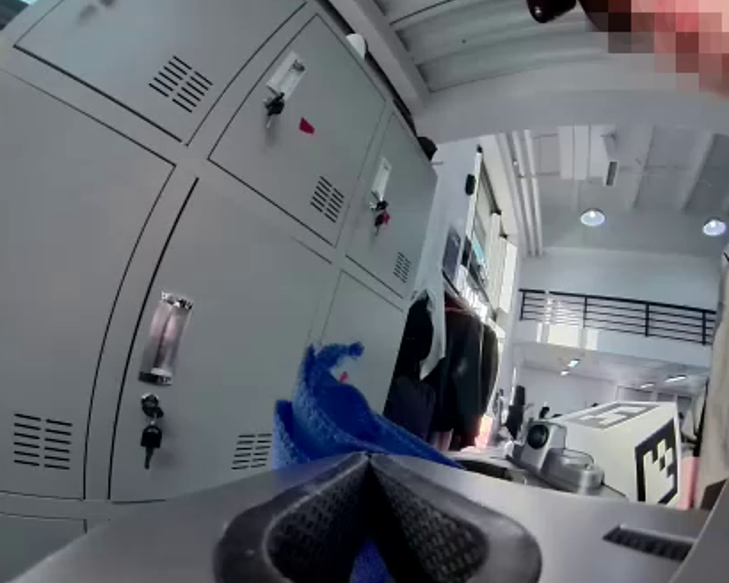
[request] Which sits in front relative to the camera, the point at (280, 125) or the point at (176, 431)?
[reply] When the point at (280, 125) and the point at (176, 431) are compared by distance to the camera, the closer is the point at (176, 431).
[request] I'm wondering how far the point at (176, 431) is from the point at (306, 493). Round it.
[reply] The 3D distance between the point at (306, 493) and the point at (176, 431) comes to 33 centimetres.
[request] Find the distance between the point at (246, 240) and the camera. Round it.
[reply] The photo places the point at (246, 240) at a depth of 36 centimetres.
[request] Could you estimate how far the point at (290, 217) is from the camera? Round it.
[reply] The point at (290, 217) is at a depth of 42 centimetres.
